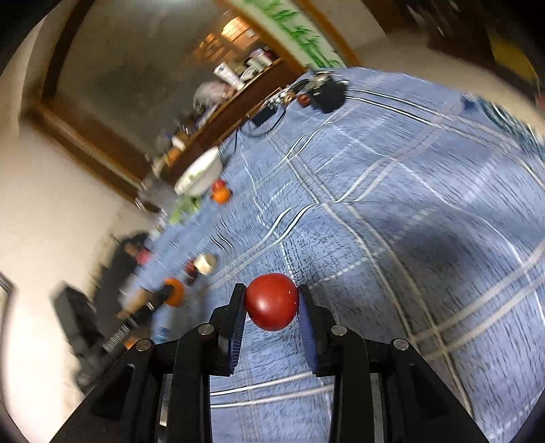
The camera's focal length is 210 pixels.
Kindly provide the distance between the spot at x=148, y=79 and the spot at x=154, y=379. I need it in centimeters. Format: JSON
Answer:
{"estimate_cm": 139.1}
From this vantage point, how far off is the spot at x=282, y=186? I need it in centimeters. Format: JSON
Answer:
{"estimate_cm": 26.4}
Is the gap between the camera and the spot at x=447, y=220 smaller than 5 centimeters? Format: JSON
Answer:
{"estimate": false}
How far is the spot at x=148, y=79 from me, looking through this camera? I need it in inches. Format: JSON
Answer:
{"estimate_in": 31.9}
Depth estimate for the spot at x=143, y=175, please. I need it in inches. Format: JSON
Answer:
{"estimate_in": 50.4}
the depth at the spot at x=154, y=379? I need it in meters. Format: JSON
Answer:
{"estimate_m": 0.052}
